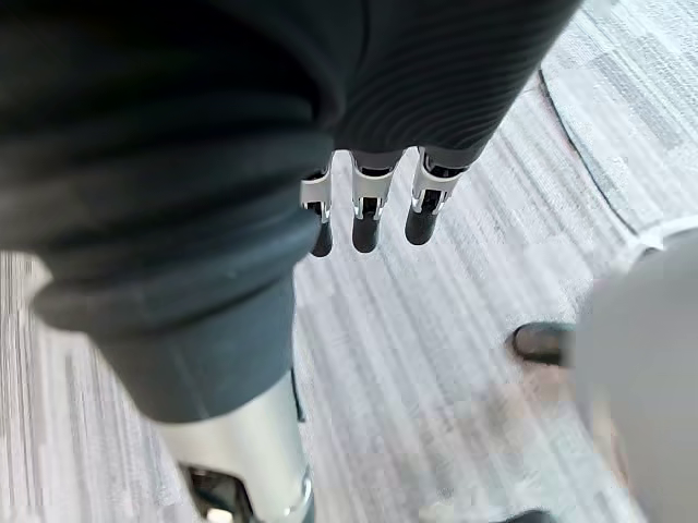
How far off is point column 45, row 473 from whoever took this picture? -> About 73.0 cm
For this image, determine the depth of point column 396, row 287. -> About 58.5 cm
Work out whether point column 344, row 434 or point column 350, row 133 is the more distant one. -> Point column 344, row 434
